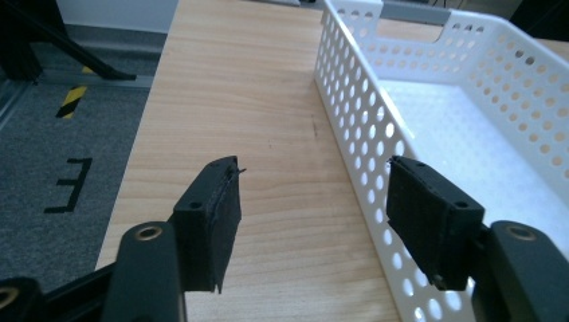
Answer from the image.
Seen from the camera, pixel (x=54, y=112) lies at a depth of 100.0 centimeters.
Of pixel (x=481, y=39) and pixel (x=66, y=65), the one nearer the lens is pixel (x=481, y=39).
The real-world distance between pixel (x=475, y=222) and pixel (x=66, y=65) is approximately 147.4 centimeters.
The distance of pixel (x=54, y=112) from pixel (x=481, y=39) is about 122.2 centimeters.
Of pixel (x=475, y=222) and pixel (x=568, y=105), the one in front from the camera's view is pixel (x=475, y=222).
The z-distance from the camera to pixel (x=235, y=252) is 17.7 centimeters.
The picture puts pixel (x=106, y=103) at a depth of 106.7 centimeters.
